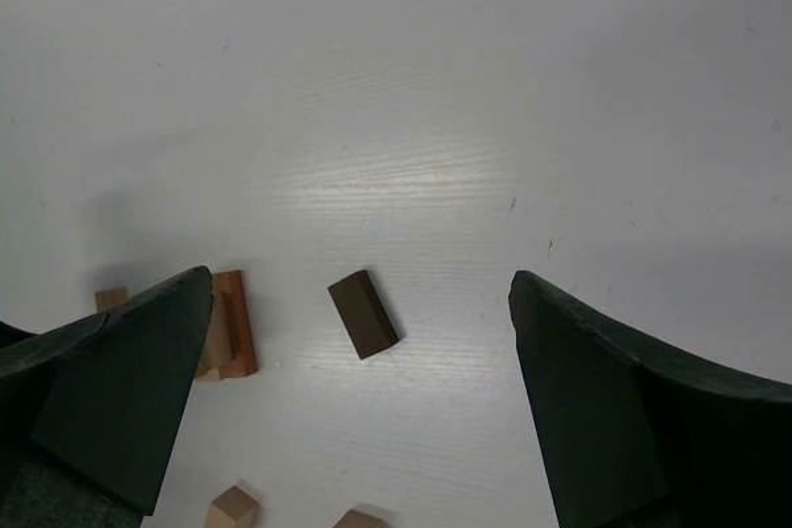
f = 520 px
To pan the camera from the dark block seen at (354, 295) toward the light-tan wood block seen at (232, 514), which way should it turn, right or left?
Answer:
Left
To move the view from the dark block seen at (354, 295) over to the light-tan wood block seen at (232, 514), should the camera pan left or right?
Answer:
Left
